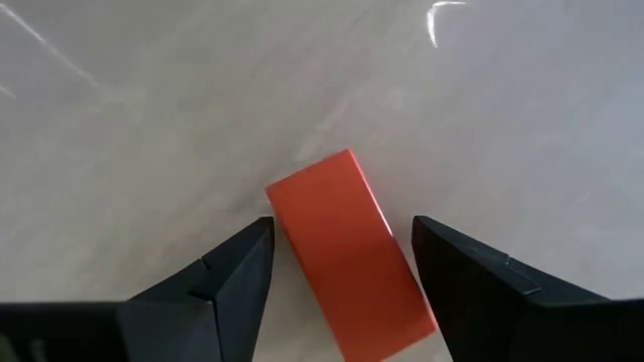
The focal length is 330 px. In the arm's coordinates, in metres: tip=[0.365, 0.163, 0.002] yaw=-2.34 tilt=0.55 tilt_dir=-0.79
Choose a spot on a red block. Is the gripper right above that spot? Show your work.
Red block: pixel (346, 262)
Going straight down, the gripper lands at: (351, 233)
Offset right in the picture ~ -0.004 m
Offset up in the picture ~ -0.009 m
Picture right, in the arm's axes = (cos(yaw), sin(yaw)) = (cos(-2.34), sin(-2.34)) = (-0.696, -0.718)
Picture up, in the arm's axes = (-sin(yaw), cos(yaw)) = (0.718, -0.696)
Move = offset right * picture right + offset up * picture up = -0.004 * (-0.696, -0.718) + (-0.009) * (0.718, -0.696) = (-0.004, 0.009) m
New position = tip + move = (0.365, 0.163) + (-0.004, 0.009) = (0.361, 0.172) m
Length of the move = sqrt((-0.004)**2 + 0.009**2) = 0.010 m
Lined up (within 0.02 m)? 0.010 < 0.02, so yes
